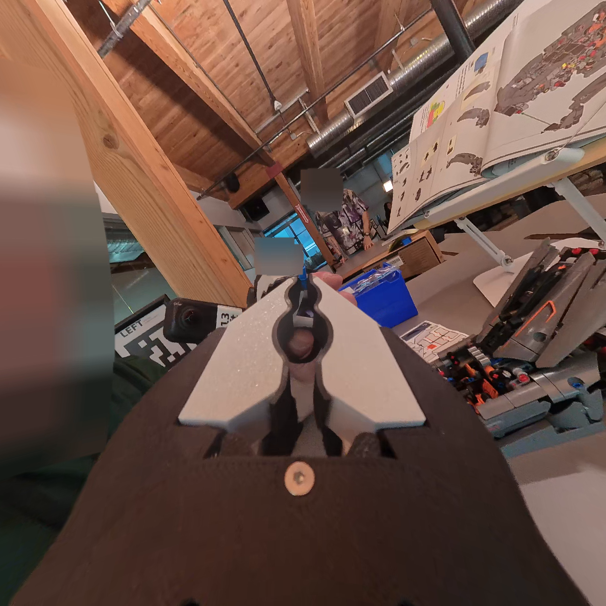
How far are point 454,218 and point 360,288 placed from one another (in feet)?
0.69

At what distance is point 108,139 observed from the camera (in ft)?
2.39

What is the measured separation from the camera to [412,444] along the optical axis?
59 millimetres

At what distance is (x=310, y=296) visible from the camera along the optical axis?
4.92 inches

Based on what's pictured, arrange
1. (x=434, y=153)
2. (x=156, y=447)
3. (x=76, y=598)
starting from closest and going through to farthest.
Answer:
1. (x=76, y=598)
2. (x=156, y=447)
3. (x=434, y=153)

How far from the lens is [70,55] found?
692 mm

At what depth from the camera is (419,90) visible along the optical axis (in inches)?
190.01

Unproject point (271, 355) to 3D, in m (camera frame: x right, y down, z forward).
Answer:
(-0.010, 0.017, 0.082)

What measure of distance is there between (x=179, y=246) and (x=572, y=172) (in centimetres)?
83.8

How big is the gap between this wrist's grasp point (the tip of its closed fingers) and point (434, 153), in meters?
0.48

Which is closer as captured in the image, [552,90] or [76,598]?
[76,598]

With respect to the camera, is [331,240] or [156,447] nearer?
[156,447]

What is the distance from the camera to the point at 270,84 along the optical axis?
11.927 feet

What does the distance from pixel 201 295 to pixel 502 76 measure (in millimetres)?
802

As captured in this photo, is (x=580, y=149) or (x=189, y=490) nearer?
(x=189, y=490)

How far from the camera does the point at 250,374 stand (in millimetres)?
76

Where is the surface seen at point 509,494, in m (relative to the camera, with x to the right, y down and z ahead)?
(0.042, 0.038, 0.051)

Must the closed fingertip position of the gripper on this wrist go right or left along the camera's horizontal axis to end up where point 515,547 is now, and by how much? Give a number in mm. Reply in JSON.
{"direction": "right", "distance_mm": 36}

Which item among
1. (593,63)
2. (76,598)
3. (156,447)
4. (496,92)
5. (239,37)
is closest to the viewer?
(76,598)

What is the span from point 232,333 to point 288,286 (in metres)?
0.04

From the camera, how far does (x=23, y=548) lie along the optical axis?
0.20 metres

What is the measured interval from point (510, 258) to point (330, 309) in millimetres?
532

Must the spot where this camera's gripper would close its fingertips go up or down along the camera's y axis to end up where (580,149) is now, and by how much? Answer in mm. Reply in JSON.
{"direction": "up", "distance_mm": 148}

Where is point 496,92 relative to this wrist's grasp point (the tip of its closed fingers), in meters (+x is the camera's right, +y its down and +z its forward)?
(0.265, -0.275, 0.197)

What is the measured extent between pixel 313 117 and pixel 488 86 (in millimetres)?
5268

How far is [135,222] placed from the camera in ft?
2.56

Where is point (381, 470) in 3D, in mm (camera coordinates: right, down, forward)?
(16, 33, 51)
